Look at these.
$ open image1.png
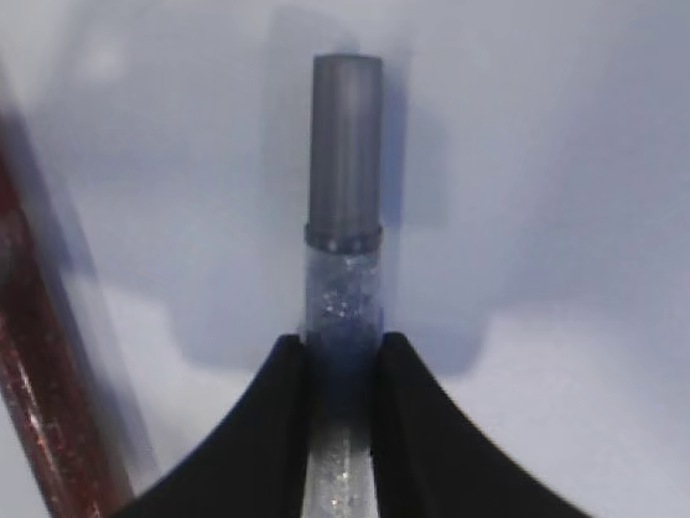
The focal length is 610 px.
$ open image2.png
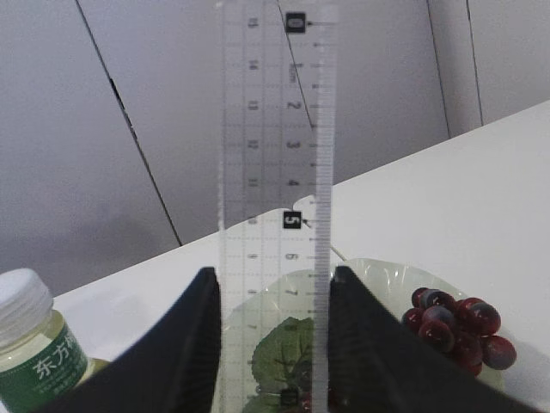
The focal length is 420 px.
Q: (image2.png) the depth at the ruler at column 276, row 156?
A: 11.7 cm
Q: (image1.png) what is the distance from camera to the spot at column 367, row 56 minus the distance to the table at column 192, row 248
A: -2.5 cm
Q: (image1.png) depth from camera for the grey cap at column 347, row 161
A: 10.2 cm
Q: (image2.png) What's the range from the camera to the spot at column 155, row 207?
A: 105.0 cm
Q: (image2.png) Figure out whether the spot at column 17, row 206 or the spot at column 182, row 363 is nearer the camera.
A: the spot at column 182, row 363
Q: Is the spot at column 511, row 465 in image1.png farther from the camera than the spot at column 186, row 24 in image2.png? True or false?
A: false
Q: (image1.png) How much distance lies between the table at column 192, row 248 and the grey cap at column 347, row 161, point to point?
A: 4.0 cm
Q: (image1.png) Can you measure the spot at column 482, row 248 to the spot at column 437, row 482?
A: 5.7 cm
